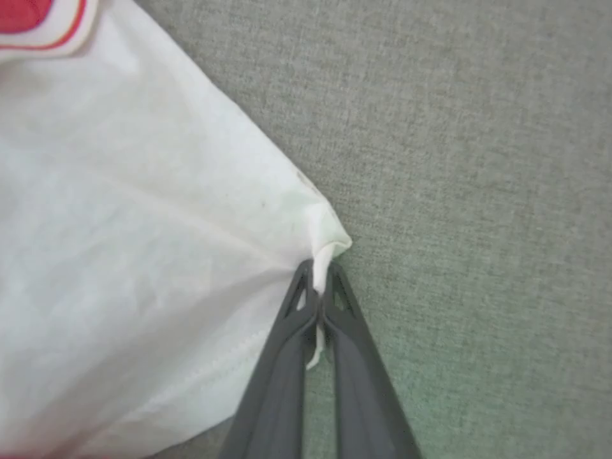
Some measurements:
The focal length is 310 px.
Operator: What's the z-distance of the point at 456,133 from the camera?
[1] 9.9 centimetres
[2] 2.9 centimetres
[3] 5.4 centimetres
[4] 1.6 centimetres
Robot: [1] 9.9 centimetres
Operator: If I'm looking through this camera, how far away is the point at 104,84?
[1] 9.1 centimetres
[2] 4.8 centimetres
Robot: [1] 9.1 centimetres
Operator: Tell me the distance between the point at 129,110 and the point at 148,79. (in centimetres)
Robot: 1.1 centimetres
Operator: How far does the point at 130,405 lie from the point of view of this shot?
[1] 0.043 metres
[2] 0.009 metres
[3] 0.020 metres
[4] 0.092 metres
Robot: [4] 0.092 metres
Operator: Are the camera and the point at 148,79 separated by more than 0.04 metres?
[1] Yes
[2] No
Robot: [1] Yes
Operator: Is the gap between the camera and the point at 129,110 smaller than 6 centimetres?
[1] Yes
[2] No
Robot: [2] No
